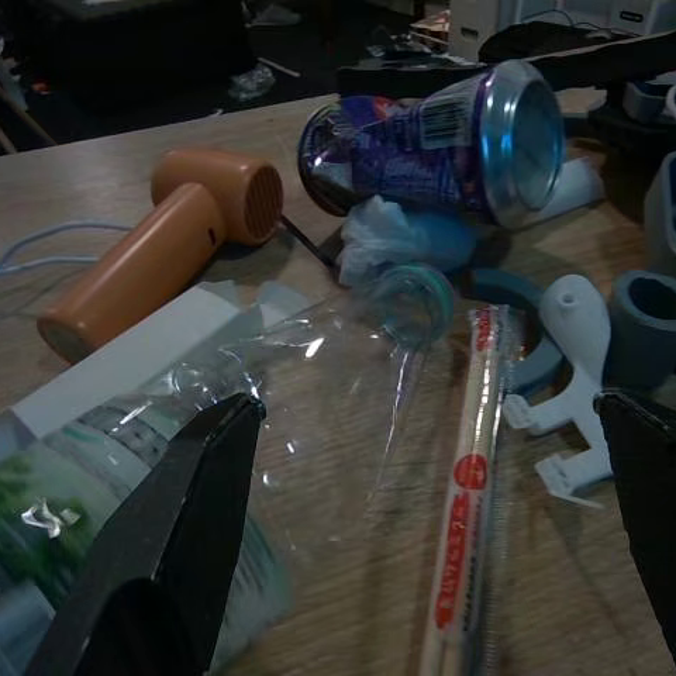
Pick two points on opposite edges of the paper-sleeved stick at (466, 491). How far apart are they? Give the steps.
Real size ≈ 1.2 cm
Endpoints: (448, 489), (489, 495)
Size in the image = √((489 - 448)² + (495 - 489)²) = 41 px
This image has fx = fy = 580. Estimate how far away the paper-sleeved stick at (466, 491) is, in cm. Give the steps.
Depth = focal length · real size / size in the image = 580 · 1.2 / 41 = 17.0 cm
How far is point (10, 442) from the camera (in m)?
0.177
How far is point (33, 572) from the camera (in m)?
0.105
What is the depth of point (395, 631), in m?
0.150
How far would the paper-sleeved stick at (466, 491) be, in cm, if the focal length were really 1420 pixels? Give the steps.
Depth = focal length · real size / size in the image = 1420 · 1.2 / 41 = 41.6 cm
